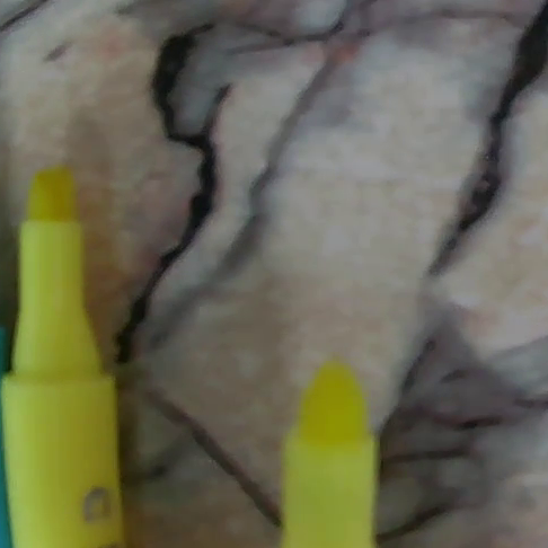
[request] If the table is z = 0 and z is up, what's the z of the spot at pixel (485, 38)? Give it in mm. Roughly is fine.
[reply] It's 0 millimetres up.
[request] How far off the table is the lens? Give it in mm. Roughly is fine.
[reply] The camera is at 92 millimetres.
